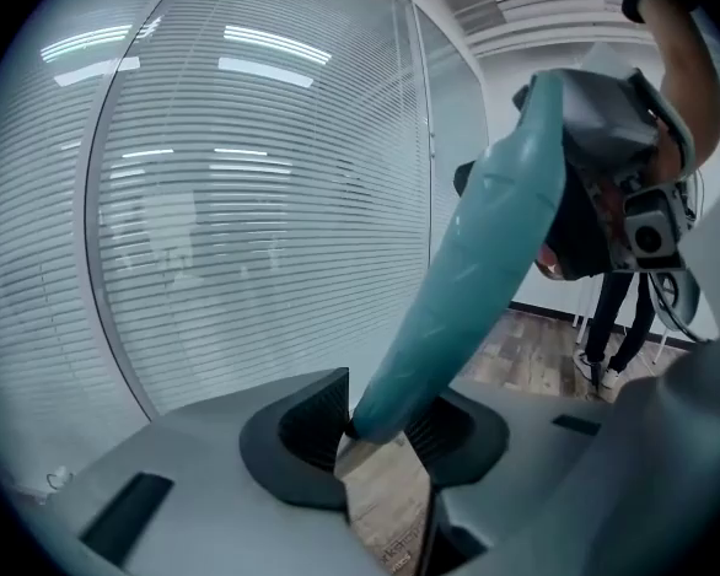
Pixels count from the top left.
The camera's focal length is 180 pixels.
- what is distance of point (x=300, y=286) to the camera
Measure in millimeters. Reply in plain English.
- Along the camera's viewing axis, point (x=300, y=286) is 494 mm out.
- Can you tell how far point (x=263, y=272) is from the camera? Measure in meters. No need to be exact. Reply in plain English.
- Looking through the camera, point (x=263, y=272) is about 0.43 m away.
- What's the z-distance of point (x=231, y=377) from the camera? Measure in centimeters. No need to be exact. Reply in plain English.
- In this image, the depth of point (x=231, y=377) is roughly 42 cm.
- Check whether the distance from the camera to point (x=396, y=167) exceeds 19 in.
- yep
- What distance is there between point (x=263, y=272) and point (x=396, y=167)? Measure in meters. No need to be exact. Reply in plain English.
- The distance from point (x=263, y=272) to point (x=396, y=167) is 0.58 m.
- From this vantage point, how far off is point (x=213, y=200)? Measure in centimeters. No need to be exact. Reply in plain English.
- The distance between the lens and point (x=213, y=200) is 33 cm.
